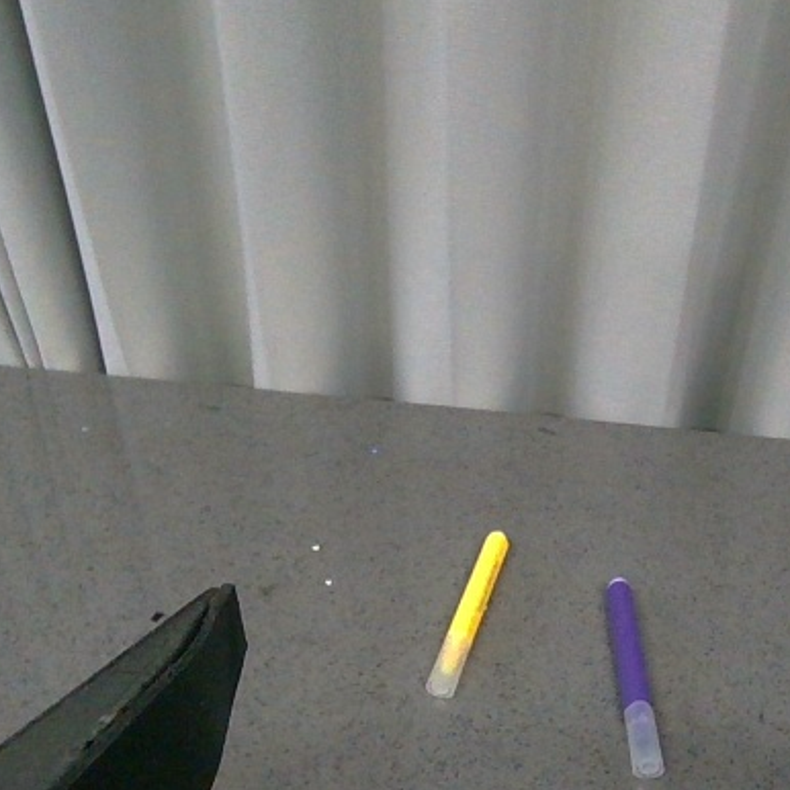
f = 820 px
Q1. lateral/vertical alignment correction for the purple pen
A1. 2.7 inches to the right and 10.0 inches down

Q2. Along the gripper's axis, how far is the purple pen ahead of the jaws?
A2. Approximately 10.6 inches

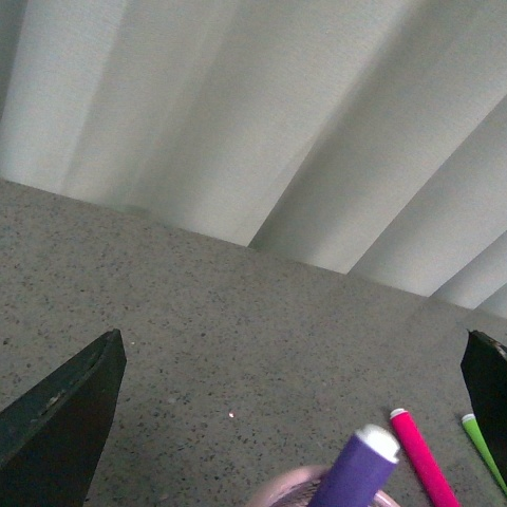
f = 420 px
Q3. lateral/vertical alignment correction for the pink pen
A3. 4.7 inches to the right and 8.6 inches down

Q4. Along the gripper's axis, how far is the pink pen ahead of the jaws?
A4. Approximately 4.4 inches

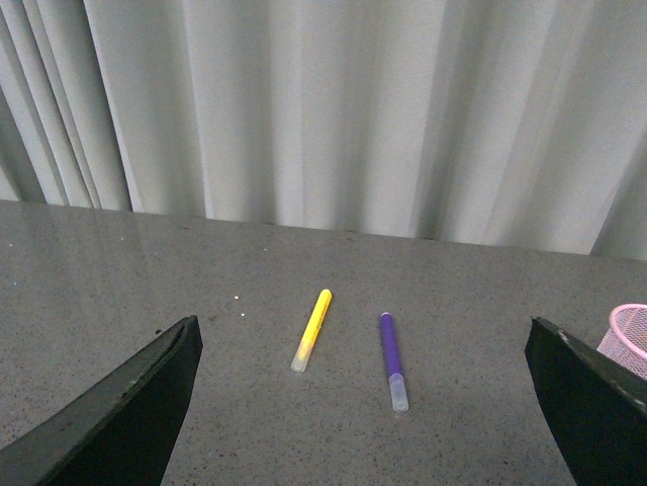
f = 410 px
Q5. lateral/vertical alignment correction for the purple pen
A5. 2.7 inches to the right and 10.0 inches down

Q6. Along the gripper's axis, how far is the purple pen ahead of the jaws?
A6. Approximately 10.6 inches

